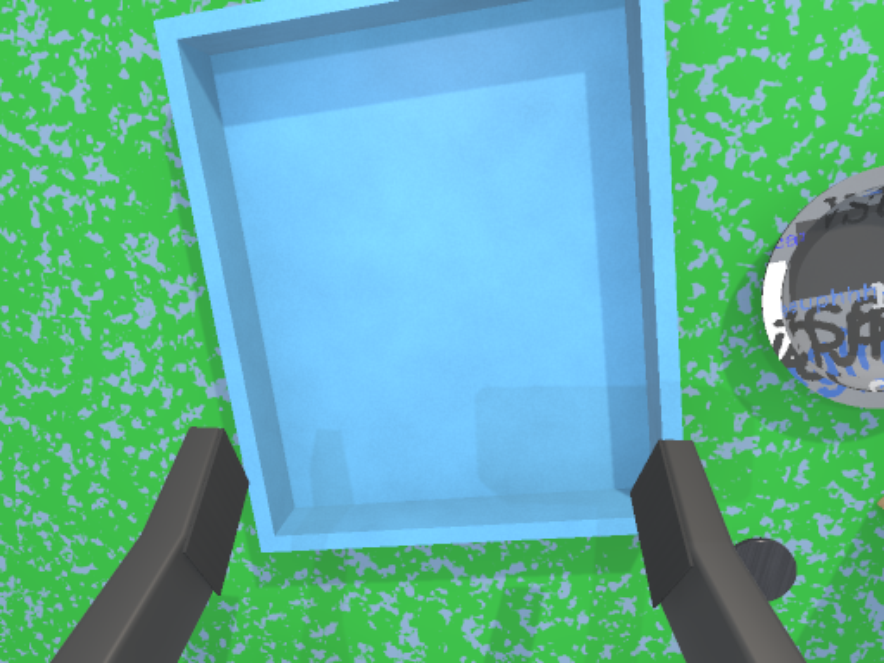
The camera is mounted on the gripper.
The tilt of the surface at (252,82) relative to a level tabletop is 0 degrees.
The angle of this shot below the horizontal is 76 degrees.
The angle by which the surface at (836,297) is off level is 0 degrees.
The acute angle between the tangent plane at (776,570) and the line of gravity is 90 degrees.
